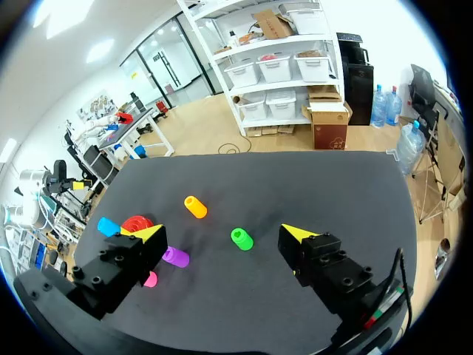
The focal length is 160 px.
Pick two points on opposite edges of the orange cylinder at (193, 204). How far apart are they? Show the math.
Physical size ≈ 5.7 cm
Endpoints: (186, 197), (204, 215)
Apparent size = √((204 - 186)² + (215 - 197)²) = 25 px
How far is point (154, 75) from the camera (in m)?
3.766
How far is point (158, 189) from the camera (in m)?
0.482
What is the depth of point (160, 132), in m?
2.082
